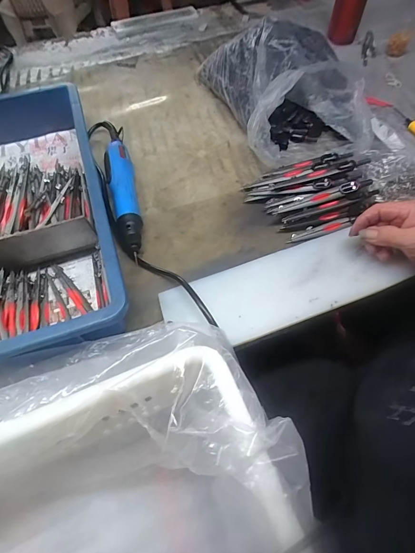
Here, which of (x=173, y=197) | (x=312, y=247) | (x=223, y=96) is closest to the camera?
(x=312, y=247)

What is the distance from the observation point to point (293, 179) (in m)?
0.463

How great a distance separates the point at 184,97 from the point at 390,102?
383 millimetres

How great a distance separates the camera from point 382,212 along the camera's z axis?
37.9 centimetres

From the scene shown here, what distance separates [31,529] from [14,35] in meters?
1.954

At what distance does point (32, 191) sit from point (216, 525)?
0.417m

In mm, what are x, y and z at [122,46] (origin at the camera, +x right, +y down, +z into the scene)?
(-196, -527, 762)

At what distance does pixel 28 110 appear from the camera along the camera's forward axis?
0.553 m

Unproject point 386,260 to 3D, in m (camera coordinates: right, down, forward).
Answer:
(0.216, -0.020, 0.402)

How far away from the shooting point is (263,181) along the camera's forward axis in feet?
1.587

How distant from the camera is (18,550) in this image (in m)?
0.299

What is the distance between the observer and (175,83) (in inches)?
26.30

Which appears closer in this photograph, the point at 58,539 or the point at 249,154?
the point at 58,539

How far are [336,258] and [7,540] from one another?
0.451 m

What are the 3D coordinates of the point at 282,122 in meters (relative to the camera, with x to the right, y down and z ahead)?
(0.125, -0.257, 0.552)

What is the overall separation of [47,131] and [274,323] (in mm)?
522

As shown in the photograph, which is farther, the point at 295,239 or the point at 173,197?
the point at 173,197

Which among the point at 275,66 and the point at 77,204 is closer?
the point at 77,204

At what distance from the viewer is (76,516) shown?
0.997ft

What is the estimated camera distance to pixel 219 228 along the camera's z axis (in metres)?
0.465

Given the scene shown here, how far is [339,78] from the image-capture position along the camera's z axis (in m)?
0.541

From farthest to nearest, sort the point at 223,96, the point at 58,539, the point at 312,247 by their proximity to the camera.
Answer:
the point at 223,96
the point at 312,247
the point at 58,539

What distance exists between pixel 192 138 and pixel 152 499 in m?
0.522
